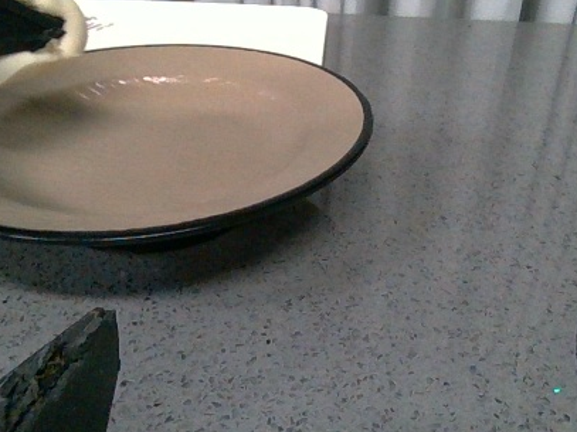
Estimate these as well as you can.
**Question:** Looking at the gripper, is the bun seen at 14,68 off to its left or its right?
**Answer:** left

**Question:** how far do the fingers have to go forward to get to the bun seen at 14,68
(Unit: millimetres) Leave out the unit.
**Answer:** 203

